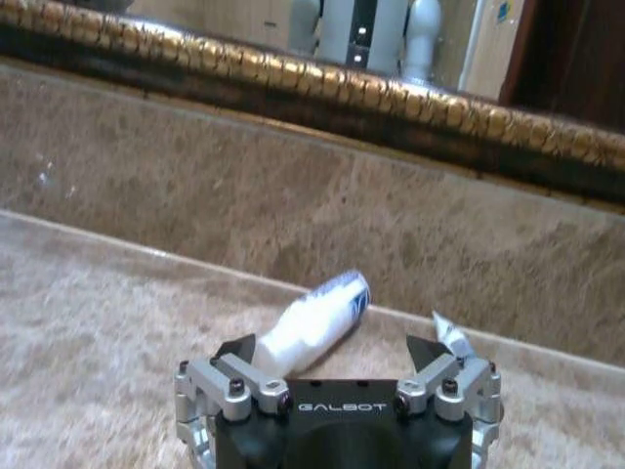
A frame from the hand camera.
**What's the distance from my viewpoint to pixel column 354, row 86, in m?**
That's 0.29 metres.

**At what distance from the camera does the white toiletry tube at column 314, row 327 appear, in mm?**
Around 251 millimetres.

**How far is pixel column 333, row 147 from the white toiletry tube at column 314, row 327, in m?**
Just about 0.14 metres.

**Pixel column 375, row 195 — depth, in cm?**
Roughly 33 centimetres from the viewpoint.

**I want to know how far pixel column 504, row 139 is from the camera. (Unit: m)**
About 0.30 metres.

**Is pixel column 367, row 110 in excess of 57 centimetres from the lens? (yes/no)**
No

